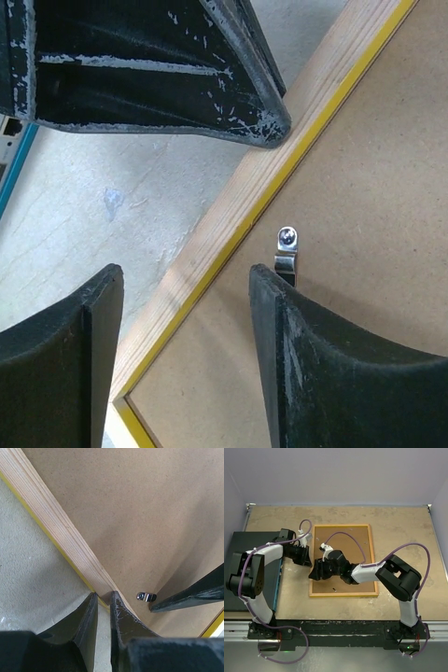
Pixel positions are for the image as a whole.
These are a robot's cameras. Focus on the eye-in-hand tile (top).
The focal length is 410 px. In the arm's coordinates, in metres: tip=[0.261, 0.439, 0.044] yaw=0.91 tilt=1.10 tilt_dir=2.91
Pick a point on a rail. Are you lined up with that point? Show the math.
Rail: at (254, 200)
Spot straight below the gripper: (207, 270)
Gap right in the image ≈ 0.023 m
Gap up in the image ≈ 0.026 m
Image right, in the arm's axes = (cos(yaw), sin(yaw)) = (cos(0.91), sin(0.91)) = (0.614, 0.790)
Image up, in the arm's axes = (-sin(yaw), cos(yaw)) = (-0.790, 0.614)
Move = gap right × image right + gap up × image up = 0.023 × (0.614, 0.790) + 0.026 × (-0.790, 0.614) = (-0.006, 0.034) m
New position = tip + move = (0.261, 0.439) + (-0.006, 0.034) = (0.255, 0.473) m
Length of the move = √((-0.006)² + 0.034²) = 0.035 m
Lined up (within 0.02 m)? 0.035 ≥ 0.02, so no
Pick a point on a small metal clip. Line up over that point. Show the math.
Small metal clip: at (287, 252)
Spot straight below the gripper: (207, 270)
Gap right in the image ≈ 0.031 m
Gap up in the image ≈ 0.008 m
Image right, in the arm's axes = (cos(yaw), sin(yaw)) = (cos(0.91), sin(0.91)) = (0.614, 0.790)
Image up, in the arm's axes = (-sin(yaw), cos(yaw)) = (-0.790, 0.614)
Move = gap right × image right + gap up × image up = 0.031 × (0.614, 0.790) + 0.008 × (-0.790, 0.614) = (0.013, 0.029) m
New position = tip + move = (0.261, 0.439) + (0.013, 0.029) = (0.274, 0.468) m
Length of the move = √(0.013² + 0.029²) = 0.032 m
Lined up to begin with (within 0.02 m)? 0.032 ≥ 0.02, so no
